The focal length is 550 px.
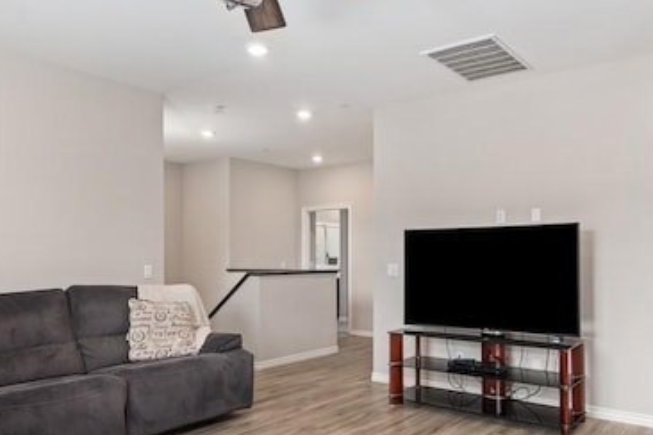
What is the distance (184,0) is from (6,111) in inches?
71.8

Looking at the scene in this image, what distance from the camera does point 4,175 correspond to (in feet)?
13.7

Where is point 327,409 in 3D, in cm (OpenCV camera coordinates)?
(1, 158, 441)

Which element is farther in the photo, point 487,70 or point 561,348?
point 487,70

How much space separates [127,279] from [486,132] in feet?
11.1

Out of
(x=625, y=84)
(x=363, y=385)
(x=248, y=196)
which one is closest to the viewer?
(x=625, y=84)

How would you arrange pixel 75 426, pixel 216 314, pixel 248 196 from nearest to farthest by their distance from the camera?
pixel 75 426
pixel 216 314
pixel 248 196

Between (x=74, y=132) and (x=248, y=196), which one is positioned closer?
(x=74, y=132)

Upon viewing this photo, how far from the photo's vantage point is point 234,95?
5239 millimetres

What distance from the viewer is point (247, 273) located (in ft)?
20.5

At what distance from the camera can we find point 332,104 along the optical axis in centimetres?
548

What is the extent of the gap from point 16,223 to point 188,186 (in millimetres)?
4695

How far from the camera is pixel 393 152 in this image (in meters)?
5.34

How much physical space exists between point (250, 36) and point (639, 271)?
10.8 feet

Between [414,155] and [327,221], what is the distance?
4767mm

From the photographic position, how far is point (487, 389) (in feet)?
14.3

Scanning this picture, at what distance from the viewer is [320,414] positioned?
14.0 feet

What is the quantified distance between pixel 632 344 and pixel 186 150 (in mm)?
6108

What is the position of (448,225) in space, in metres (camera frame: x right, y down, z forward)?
(1.12, 0.08, 4.91)

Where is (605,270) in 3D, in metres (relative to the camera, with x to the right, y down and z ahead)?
(2.16, 0.41, 4.07)

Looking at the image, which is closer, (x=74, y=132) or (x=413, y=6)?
(x=413, y=6)

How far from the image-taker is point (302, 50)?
4.08m

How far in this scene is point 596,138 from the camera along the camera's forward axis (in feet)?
13.7
